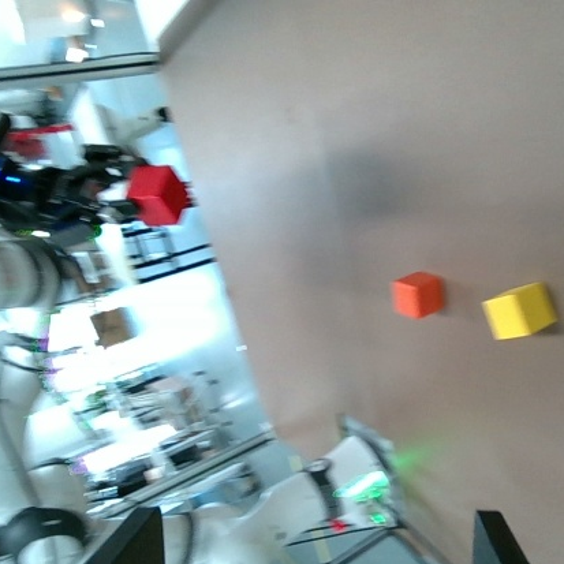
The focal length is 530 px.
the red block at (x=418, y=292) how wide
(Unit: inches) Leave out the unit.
2.9
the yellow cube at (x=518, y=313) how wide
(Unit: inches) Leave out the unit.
2.9
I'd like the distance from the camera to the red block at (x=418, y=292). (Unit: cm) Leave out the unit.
73.5
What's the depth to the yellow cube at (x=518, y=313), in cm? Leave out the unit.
58.9
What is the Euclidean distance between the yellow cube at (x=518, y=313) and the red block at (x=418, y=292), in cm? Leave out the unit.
17.8
